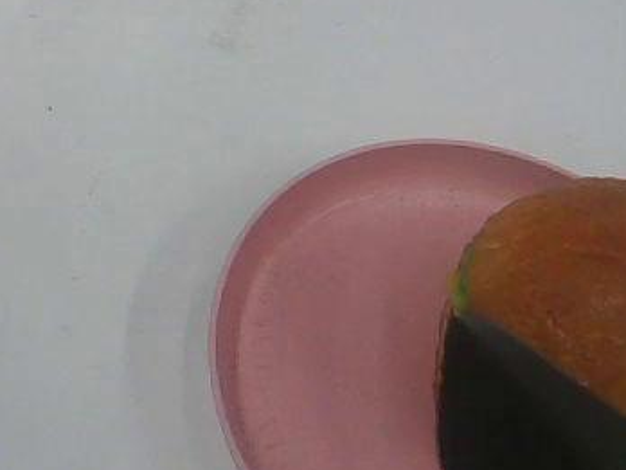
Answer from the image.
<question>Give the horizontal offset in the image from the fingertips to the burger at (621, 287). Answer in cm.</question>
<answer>Right 13.1cm.</answer>
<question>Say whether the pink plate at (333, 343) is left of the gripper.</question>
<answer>No.</answer>
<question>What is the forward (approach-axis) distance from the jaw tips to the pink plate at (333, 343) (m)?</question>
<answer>Around 0.217m.</answer>
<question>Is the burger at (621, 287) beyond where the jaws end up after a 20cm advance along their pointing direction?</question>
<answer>No.</answer>
